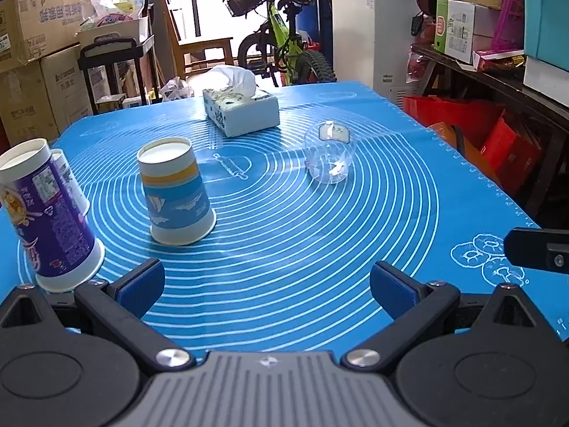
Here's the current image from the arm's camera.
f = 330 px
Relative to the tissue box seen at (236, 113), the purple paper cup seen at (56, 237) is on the left in the image.
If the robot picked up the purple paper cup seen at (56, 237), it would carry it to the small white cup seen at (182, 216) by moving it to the right in the frame.
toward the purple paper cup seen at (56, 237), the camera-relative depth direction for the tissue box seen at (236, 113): closer
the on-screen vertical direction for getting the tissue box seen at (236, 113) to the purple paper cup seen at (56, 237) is down
